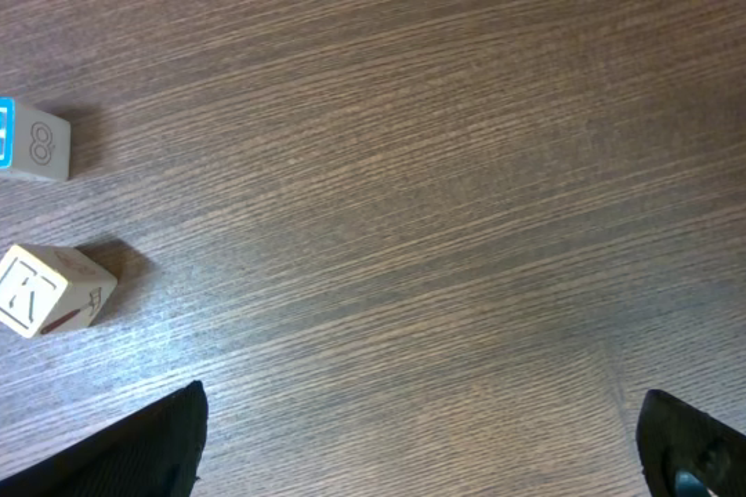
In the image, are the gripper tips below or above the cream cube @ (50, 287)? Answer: below
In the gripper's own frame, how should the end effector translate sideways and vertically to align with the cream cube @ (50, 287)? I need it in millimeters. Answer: 156 to the left, 21 down
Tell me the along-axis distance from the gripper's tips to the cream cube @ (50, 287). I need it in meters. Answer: 0.088
